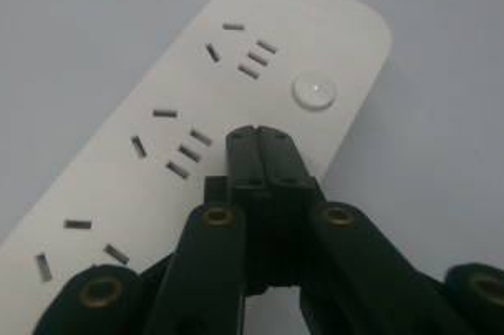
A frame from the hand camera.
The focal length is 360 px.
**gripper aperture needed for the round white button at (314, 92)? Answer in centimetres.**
~1.4cm

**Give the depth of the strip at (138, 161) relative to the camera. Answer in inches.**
~4.3in

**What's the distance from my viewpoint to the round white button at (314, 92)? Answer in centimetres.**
~11.9cm

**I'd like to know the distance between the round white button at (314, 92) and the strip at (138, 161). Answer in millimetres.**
~61mm

